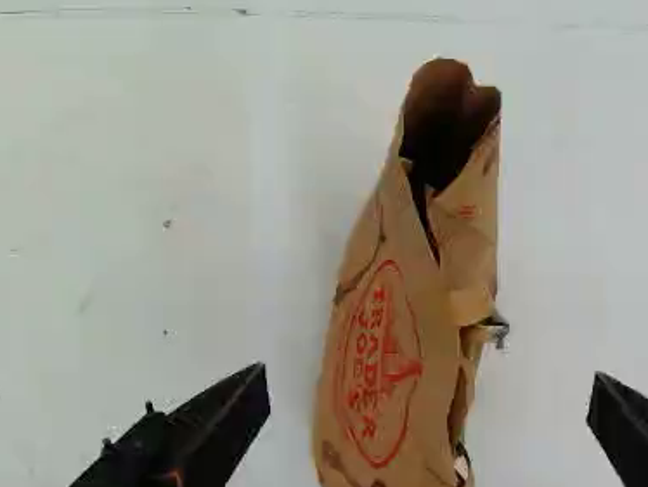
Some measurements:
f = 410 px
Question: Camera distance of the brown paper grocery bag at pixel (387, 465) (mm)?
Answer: Around 307 millimetres

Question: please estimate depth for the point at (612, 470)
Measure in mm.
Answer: Around 479 millimetres

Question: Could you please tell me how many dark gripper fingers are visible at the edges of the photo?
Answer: Two gripper fingers

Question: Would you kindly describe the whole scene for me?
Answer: A crumpled brown paper bag with red Trader Joe's printing lies on a pale, mostly plain surface with a few small dark specks. Its dark open end points toward the top of the photo. Black gripper fingers reach in from the lower left and lower right.

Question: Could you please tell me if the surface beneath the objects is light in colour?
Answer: Yes, it is.

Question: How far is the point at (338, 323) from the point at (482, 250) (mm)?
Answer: Around 254 millimetres

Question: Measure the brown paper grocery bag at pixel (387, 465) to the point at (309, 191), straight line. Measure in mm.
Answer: Around 369 millimetres

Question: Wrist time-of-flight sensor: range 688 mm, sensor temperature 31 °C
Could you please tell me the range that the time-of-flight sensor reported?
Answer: The time-of-flight sensor reported a range of 688 mm.

